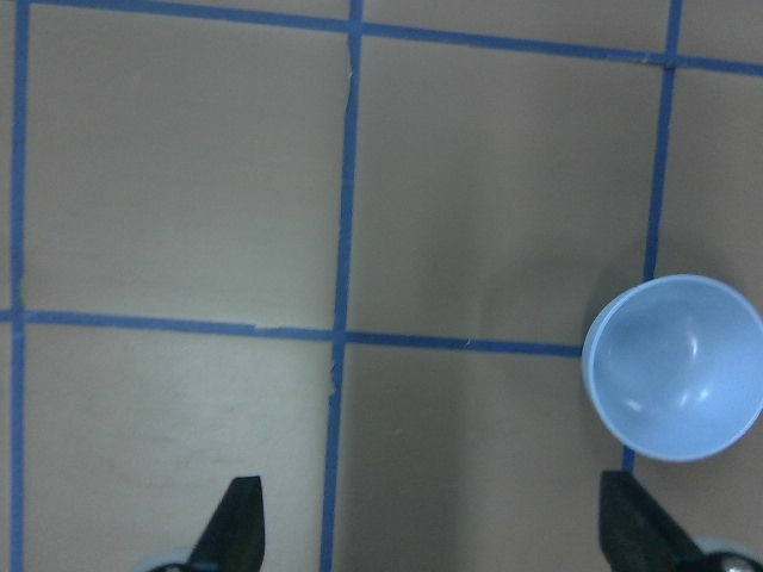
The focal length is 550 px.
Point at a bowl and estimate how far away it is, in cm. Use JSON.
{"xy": [674, 348], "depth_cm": 44.0}
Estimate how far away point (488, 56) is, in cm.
42.1
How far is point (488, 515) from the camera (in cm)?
44.8
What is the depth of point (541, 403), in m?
0.444
